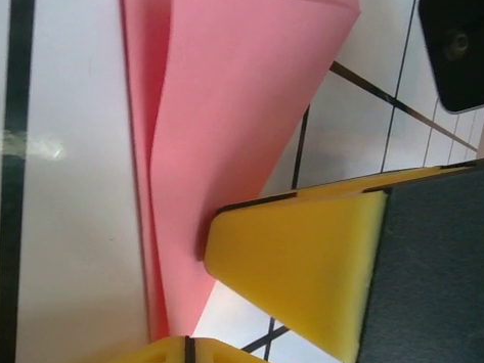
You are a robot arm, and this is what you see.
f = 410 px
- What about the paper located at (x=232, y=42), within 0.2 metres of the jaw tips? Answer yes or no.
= yes
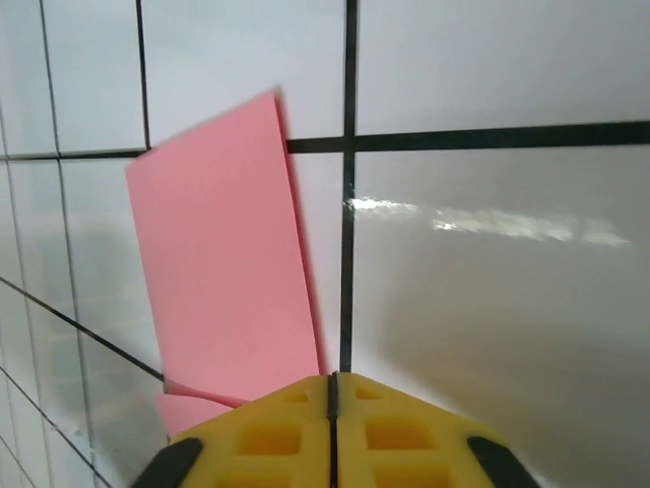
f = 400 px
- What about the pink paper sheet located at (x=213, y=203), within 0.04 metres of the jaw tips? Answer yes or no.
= no
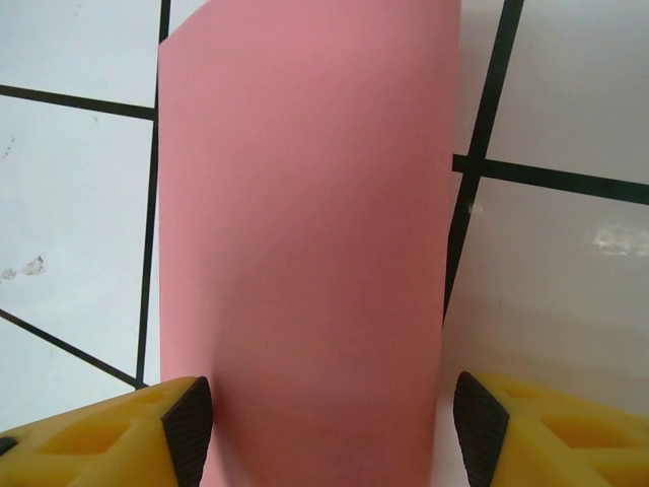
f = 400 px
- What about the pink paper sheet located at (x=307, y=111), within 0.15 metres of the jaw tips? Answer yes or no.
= yes
